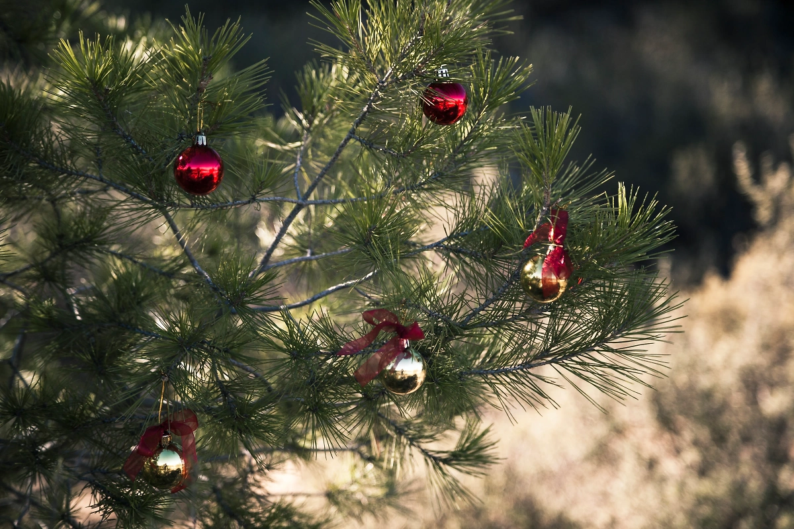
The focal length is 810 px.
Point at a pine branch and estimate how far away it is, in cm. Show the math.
Location: (316, 295)
Opposite edges: (253, 309), (376, 273)
Size in pixels = sqrt((376 - 253)**2 + (309 - 273)**2) = 128 px
Real size ~ 17.7 cm
Depth = focal length * real size / size in pixels = 810 * 17.7 / 128 = 112.0 cm
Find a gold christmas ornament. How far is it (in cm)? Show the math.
Location: (164, 465)
Opposite edges: (159, 488), (170, 436)
Size in pixels = sqrt((170 - 159)**2 + (488 - 436)**2) = 53 px
Real size ~ 6.6 cm
Depth = focal length * real size / size in pixels = 810 * 6.6 / 53 = 100.9 cm
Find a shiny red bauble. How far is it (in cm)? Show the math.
Location: (198, 168)
Opposite edges: (196, 194), (202, 135)
Size in pixels = sqrt((202 - 196)**2 + (194 - 135)**2) = 59 px
Real size ~ 7.1 cm
Depth = focal length * real size / size in pixels = 810 * 7.1 / 59 = 97.5 cm
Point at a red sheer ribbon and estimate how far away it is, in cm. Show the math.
Location: (384, 350)
Opposite edges: (354, 376), (414, 321)
Size in pixels = sqrt((414 - 354)**2 + (376 - 321)**2) = 81 px
Real size ~ 9.9 cm
Depth = focal length * real size / size in pixels = 810 * 9.9 / 81 = 99.0 cm
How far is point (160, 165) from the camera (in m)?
1.03
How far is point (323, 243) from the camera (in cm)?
144.9
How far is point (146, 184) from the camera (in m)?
1.04
